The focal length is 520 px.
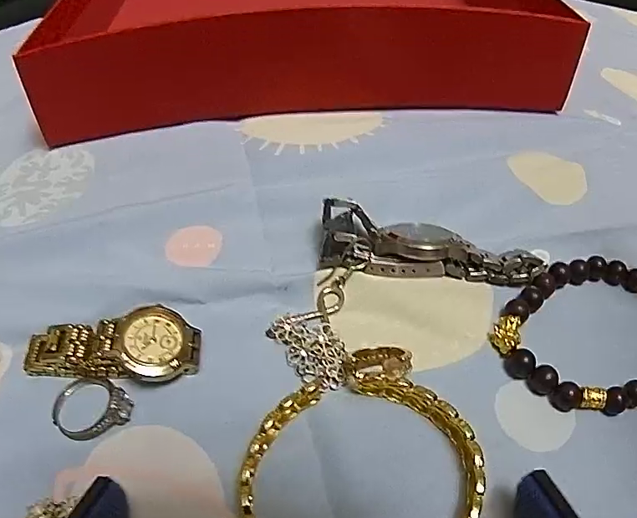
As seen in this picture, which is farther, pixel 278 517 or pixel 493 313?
pixel 493 313

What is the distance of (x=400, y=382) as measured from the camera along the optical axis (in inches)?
5.15

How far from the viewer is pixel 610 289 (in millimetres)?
156

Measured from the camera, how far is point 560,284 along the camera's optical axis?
15.6cm

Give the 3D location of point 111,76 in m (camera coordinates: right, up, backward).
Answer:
(-0.081, 0.075, -0.188)

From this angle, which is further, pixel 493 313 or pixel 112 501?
pixel 493 313

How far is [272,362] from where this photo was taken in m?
0.14

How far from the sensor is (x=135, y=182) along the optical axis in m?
0.19

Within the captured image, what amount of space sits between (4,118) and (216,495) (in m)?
0.23

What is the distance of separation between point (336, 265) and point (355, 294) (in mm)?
12

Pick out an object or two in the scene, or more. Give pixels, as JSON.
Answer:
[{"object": "gold bangle", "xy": [363, 492]}]

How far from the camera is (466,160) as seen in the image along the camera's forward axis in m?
0.20

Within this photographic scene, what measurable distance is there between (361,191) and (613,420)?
11.2 centimetres

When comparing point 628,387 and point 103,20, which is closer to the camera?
point 628,387

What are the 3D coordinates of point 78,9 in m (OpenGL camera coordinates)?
(-0.129, 0.142, -0.239)

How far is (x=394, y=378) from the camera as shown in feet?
0.43

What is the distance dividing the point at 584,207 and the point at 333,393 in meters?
0.12

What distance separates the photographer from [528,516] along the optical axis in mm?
97
